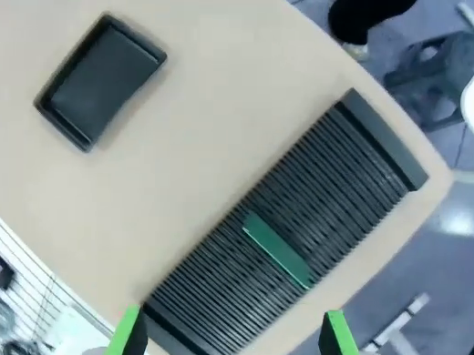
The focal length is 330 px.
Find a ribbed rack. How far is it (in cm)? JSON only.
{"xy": [337, 180], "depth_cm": 45.4}
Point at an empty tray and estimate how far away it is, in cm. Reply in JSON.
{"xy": [101, 80], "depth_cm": 45.3}
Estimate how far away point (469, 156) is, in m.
1.29
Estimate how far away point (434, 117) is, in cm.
123.8
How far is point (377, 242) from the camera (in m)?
0.49
